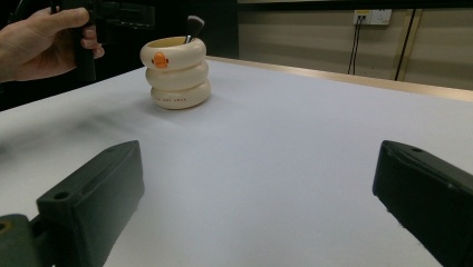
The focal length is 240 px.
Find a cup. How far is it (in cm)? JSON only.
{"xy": [171, 58], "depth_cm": 34.4}
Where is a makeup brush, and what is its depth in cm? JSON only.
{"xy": [195, 22], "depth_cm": 38.2}
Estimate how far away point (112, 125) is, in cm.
37.2
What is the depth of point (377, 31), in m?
1.28
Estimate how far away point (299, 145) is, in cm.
28.5
